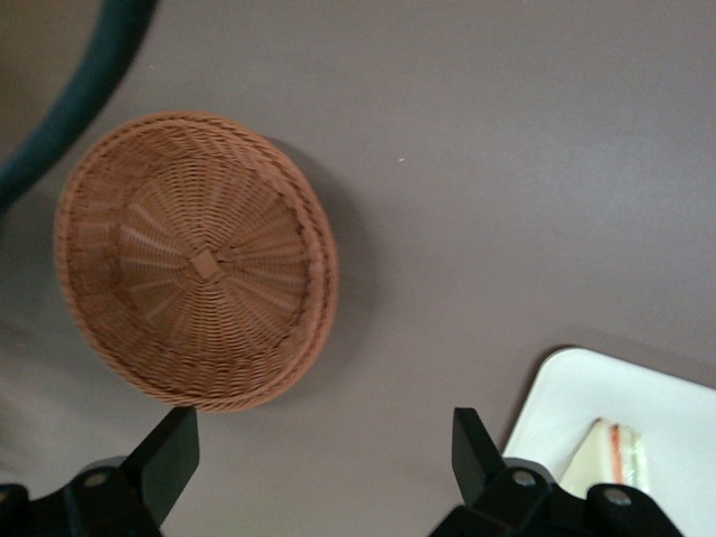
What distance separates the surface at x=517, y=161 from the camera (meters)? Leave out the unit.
0.39
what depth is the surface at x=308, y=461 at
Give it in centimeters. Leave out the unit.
50
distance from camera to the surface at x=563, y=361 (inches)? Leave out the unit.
16
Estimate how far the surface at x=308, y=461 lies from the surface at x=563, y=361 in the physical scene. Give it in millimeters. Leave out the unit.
301
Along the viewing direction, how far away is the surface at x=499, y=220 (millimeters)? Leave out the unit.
406
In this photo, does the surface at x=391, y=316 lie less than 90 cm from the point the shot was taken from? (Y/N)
Y.
